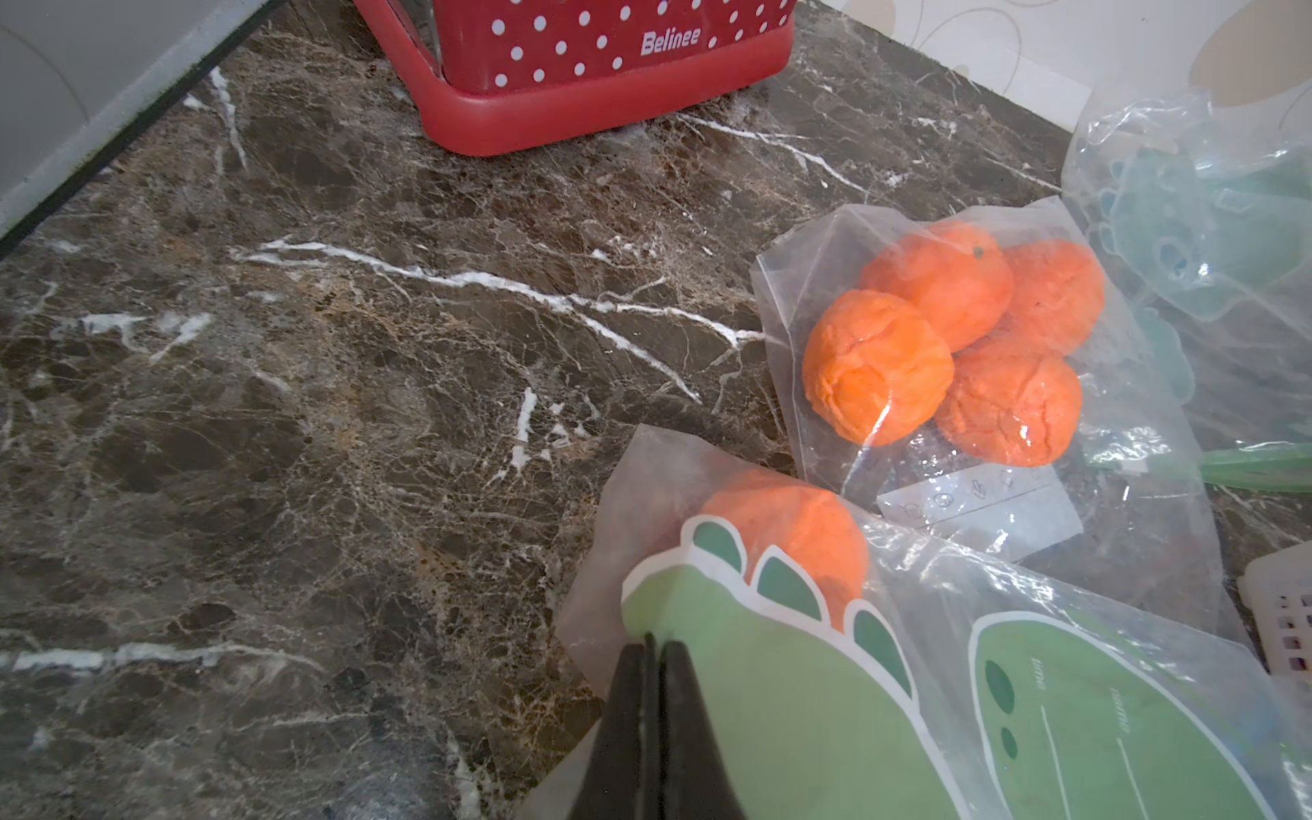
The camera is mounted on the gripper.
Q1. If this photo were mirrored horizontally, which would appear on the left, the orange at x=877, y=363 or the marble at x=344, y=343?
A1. the orange

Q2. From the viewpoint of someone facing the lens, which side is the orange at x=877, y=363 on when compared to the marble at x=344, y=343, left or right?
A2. left

